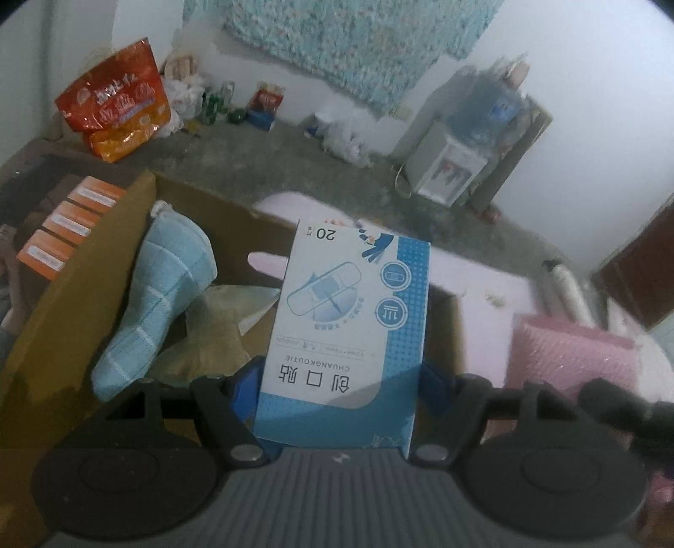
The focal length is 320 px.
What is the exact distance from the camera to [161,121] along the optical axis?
961 mm

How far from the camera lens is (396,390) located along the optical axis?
12.0cm

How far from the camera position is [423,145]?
1.50 m

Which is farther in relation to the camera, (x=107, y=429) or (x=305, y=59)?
(x=305, y=59)

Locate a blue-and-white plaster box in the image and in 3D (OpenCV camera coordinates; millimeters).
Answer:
(343, 337), at (-1, 20, 126)

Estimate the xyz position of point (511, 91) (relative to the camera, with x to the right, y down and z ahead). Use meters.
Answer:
(0.749, -0.881, 1.098)

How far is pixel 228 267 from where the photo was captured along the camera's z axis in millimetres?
271

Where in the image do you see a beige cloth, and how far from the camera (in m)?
(211, 333), 0.222 m

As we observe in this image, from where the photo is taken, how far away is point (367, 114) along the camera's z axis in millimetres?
1453

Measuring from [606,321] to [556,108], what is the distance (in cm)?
136.9

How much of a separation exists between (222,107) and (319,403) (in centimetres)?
152.7

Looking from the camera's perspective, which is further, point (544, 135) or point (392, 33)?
point (544, 135)

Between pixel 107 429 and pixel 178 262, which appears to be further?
pixel 178 262

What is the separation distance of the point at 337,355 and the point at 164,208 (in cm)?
20.5

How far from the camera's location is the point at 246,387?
0.364 ft

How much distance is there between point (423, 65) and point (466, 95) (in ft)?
0.84

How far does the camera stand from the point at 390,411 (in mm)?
117

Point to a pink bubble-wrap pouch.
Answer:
(573,358)

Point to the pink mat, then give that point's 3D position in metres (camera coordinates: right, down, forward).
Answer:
(485, 295), at (0.235, 0.016, 0.503)

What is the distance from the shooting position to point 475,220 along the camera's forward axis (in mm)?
1719

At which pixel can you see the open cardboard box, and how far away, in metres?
[76, 295], 0.150 metres

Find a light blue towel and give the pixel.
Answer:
[158,304]

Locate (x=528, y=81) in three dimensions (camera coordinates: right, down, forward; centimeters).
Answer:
(92.4, -103.4, 116.8)
